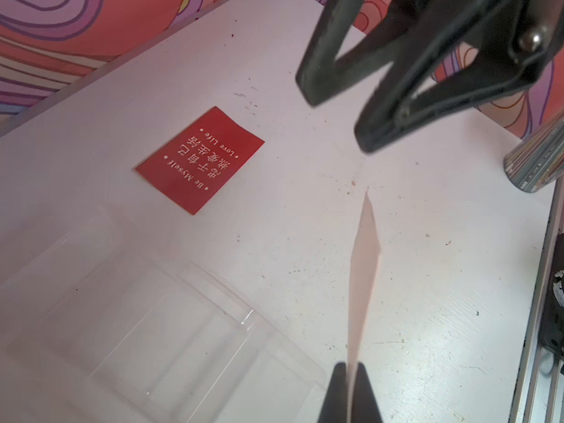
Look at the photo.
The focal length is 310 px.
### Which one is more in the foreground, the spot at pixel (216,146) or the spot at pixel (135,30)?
The spot at pixel (216,146)

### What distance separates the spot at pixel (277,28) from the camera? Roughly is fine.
598 mm

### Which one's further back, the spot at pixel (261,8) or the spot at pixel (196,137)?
The spot at pixel (261,8)

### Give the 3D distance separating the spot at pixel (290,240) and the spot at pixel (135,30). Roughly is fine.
410 mm

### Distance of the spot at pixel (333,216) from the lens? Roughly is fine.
439 mm

